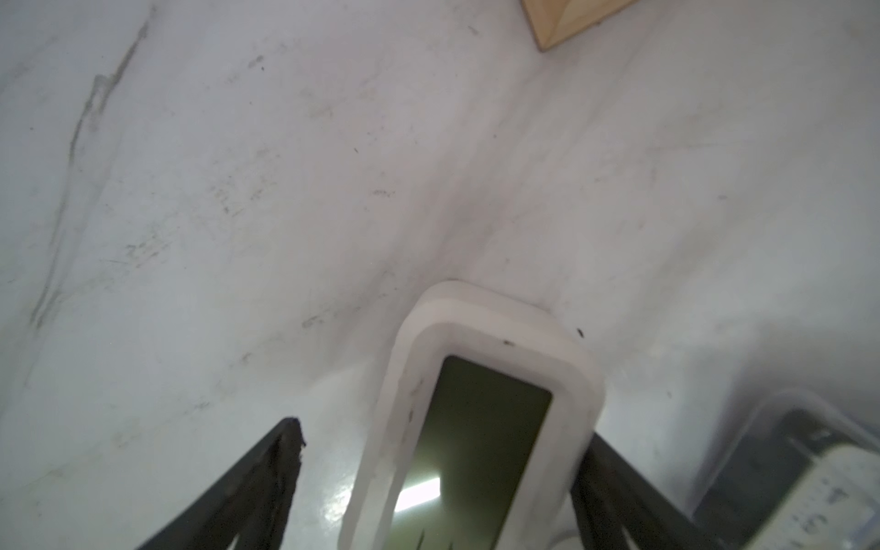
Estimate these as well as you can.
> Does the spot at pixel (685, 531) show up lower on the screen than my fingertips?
yes
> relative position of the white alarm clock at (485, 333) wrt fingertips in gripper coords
1.3 centimeters to the right, then 4.1 centimeters up, then 0.3 centimeters back
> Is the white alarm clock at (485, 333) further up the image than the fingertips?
yes
